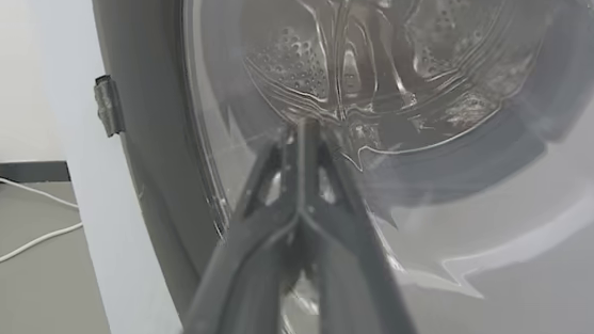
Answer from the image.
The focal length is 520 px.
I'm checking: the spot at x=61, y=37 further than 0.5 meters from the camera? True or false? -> false
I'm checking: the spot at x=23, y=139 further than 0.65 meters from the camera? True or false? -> true
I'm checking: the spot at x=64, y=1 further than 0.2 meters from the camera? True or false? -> true
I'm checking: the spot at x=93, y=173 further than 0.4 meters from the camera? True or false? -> true
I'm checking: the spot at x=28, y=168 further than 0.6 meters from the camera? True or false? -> true
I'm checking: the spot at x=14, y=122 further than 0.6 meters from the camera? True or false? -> true
